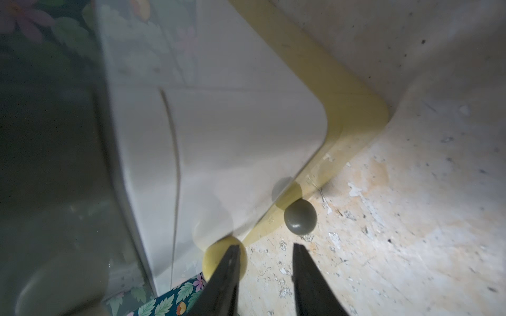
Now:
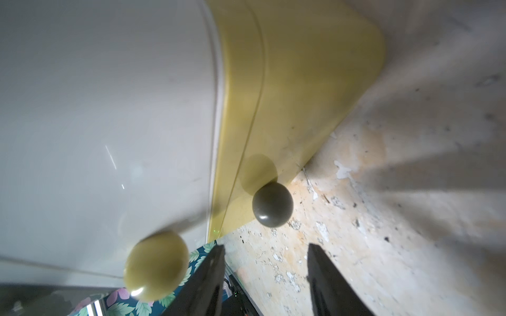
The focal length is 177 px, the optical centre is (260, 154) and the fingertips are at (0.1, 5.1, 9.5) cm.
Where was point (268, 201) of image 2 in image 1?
[299, 214]
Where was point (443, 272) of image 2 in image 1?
[429, 260]
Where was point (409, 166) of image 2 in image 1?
[404, 187]
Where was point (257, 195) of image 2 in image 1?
[288, 209]
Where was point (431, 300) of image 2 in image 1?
[422, 283]
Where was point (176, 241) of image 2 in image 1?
[233, 241]
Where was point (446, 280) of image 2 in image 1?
[432, 265]
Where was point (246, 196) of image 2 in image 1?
[279, 210]
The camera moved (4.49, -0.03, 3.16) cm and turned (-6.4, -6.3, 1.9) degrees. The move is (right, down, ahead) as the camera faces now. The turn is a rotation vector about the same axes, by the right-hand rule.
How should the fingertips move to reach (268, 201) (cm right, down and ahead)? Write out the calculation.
Match in image 1: (299, 214)
Lens distortion: small
With the camera's turn undone = (299, 214) rotated by (6.4, 6.3, -1.9) degrees = (320, 193)
Disparity in x = 320 - 268 = 52 px
Pixels from centre = 320 - 260 = 60 px
Depth = (focal length · move right - pixels from centre · move ahead) / disparity = (177 · 4.49 - 60 · 3.16) / 52 = (794.73 - 189.6) / 52 = 605.13 / 52 = 11.6 cm
Right of the camera ≈ 0.5 cm
Down from the camera ≈ 2.9 cm
Offset = (right, down, depth) - fingertips = (0.5, 2.9, 11.6) - (0.1, 5.1, 9.5) = (0.4, -2.2, 2.1) cm
Between the fingers? no
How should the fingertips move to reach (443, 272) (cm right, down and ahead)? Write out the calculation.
Match in image 1: (429, 260)
Lens distortion: small
With the camera's turn undone = (429, 260) rotated by (6.4, 6.3, -1.9) degrees = (462, 239)
Disparity in y = 239 - 272 = -33 px
Pixels from centre = 239 - 154 = 85 px
Depth = (focal length · move down - pixels from centre · move ahead) / disparity = (177 · (-0.03) - 85 · 3.16) / (-33) = (-5.31 - 268.6) / (-33) = -273.91 / (-33) = 8.3 cm
Right of the camera ≈ 8.6 cm
Down from the camera ≈ 5.2 cm
Offset = (right, down, depth) - fingertips = (8.6, 5.2, 8.3) - (0.1, 5.1, 9.5) = (8.5, 0.1, -1.2) cm
Between the fingers? no
